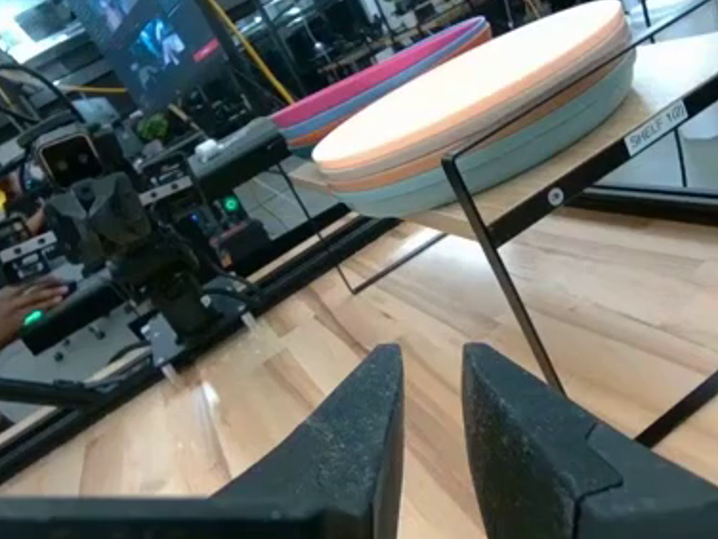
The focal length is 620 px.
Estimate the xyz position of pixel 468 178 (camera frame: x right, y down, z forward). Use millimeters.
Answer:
(48, -40, 270)

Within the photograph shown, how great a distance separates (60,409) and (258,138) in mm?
643

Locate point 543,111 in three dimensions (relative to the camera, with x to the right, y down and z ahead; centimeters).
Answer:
(7.9, -6.7, 26.0)

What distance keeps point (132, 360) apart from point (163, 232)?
0.195 metres

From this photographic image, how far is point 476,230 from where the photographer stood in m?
0.252

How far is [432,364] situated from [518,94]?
0.830ft

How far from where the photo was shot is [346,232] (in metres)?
0.820

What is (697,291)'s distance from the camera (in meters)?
0.381

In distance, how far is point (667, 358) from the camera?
34.4cm

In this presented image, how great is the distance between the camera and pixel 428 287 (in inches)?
22.94

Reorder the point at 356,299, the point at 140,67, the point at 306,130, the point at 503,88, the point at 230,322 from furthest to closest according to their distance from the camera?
the point at 140,67 > the point at 230,322 > the point at 356,299 > the point at 306,130 > the point at 503,88

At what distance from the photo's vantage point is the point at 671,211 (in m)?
0.468

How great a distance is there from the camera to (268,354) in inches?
24.89

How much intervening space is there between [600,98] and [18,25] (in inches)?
187.35

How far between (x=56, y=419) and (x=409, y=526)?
53.8 centimetres

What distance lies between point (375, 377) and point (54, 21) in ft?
16.364

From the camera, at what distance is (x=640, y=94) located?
288mm

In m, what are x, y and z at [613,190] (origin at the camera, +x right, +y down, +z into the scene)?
(0.218, -0.068, 0.520)

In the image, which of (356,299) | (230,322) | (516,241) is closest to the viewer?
(516,241)

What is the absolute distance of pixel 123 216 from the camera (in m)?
0.566

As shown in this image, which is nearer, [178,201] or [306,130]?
[306,130]

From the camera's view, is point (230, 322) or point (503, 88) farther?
point (230, 322)

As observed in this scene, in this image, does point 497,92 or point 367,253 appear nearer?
point 497,92
